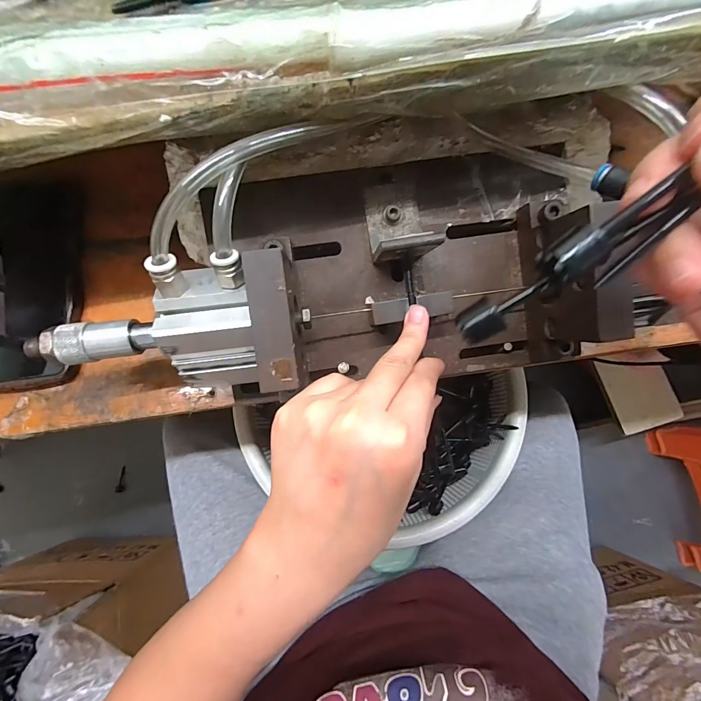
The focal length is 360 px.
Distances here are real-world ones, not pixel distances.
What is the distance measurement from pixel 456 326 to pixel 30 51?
0.832 feet

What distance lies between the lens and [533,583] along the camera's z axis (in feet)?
1.133

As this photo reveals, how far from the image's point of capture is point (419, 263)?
9.78 inches

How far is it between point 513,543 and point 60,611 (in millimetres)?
606

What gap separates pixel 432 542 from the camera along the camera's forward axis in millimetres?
417

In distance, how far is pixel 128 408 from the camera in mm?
266

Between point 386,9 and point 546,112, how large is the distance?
0.556 ft

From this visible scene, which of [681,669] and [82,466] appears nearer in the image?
[681,669]

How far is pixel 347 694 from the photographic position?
0.221 meters

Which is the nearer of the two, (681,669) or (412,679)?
(412,679)

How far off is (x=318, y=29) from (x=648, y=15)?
149mm

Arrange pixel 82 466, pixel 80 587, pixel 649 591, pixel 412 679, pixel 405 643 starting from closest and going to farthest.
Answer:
pixel 412 679 < pixel 405 643 < pixel 80 587 < pixel 649 591 < pixel 82 466

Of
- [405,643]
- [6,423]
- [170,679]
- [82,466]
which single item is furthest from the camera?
[82,466]

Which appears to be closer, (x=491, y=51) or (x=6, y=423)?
(x=491, y=51)

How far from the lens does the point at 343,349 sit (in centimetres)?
25.0

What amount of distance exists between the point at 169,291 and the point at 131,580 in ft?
2.251

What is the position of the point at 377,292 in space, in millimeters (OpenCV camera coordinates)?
(18, -40, 248)

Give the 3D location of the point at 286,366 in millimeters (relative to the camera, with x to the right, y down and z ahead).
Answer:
(-32, 8, 181)

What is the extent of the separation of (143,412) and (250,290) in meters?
0.158

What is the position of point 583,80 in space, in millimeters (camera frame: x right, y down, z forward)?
(113, -131, 175)

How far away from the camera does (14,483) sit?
93.5cm

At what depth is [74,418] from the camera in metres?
0.267

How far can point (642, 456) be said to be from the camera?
922 mm
